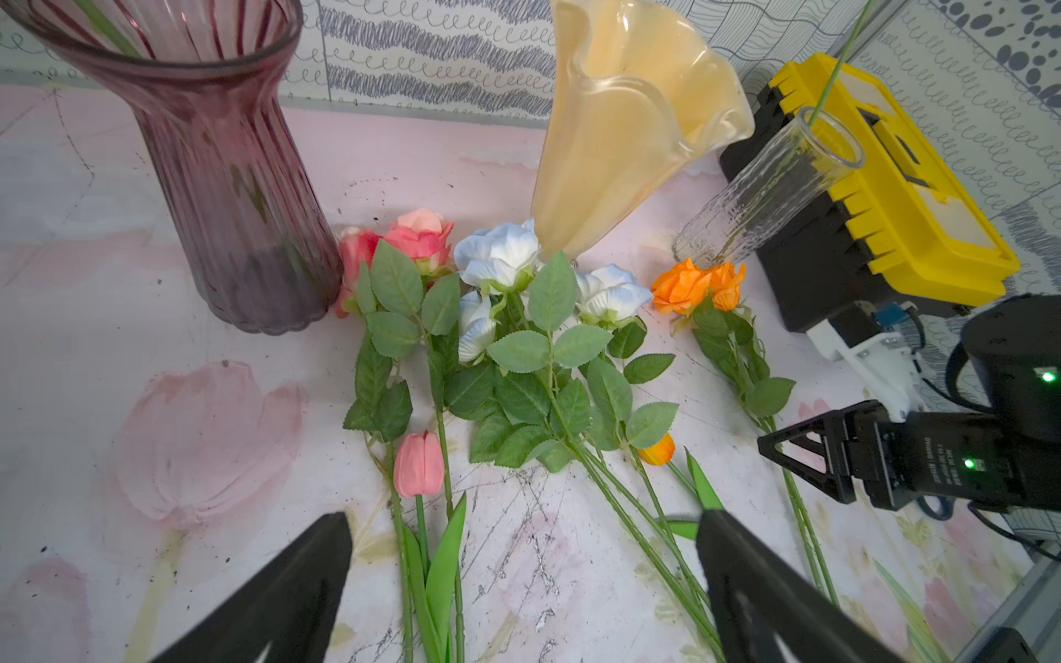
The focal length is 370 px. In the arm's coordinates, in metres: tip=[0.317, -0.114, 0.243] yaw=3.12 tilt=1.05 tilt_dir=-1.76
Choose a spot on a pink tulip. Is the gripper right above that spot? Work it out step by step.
Pink tulip: at (418, 463)
Spot straight below the gripper: (443, 555)
Gap right in the picture ≈ -0.025 m
Gap up in the picture ≈ 0.053 m
Picture right, in the arm's axes = (cos(yaw), sin(yaw)) = (cos(3.12), sin(3.12)) = (-1.000, 0.022)
Picture up, in the arm's axes = (-sin(yaw), cos(yaw)) = (-0.022, -1.000)
Move = gap right · picture right + gap up · picture up = -0.025 · (-1.000, 0.022) + 0.053 · (-0.022, -1.000) = (0.024, -0.054) m
New position = tip + move = (0.317, -0.114) + (0.024, -0.054) = (0.341, -0.168) m
Distance to move = √(0.024² + (-0.054)²) = 0.059 m
Lined up (within 0.02 m)? 0.059 ≥ 0.02, so no
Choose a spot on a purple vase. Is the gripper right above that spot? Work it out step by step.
Purple vase: at (215, 47)
Spot straight below the gripper: (443, 555)
Gap right in the picture ≈ -0.156 m
Gap up in the picture ≈ 0.206 m
Picture right, in the arm's axes = (cos(yaw), sin(yaw)) = (cos(3.12), sin(3.12)) = (-1.000, 0.022)
Picture up, in the arm's axes = (-sin(yaw), cos(yaw)) = (-0.022, -1.000)
Move = gap right · picture right + gap up · picture up = -0.156 · (-1.000, 0.022) + 0.206 · (-0.022, -1.000) = (0.151, -0.209) m
New position = tip + move = (0.317, -0.114) + (0.151, -0.209) = (0.468, -0.323) m
Distance to move = √(0.151² + (-0.209)²) = 0.258 m
Lined up (within 0.02 m)? 0.258 ≥ 0.02, so no
